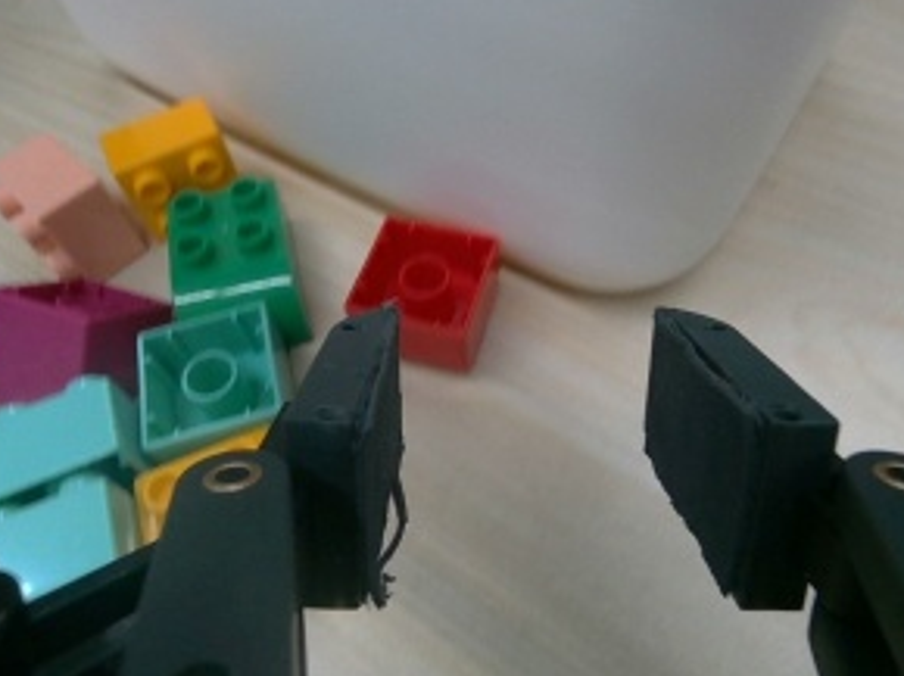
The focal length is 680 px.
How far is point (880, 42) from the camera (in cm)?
25.0
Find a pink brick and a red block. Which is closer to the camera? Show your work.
Pink brick: pixel (76, 222), depth ~ 18.5 cm
Red block: pixel (60, 328), depth ~ 16.0 cm
Comparison: 16.0 < 18.5
Closer: red block
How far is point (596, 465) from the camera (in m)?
0.164
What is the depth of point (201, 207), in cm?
18.6
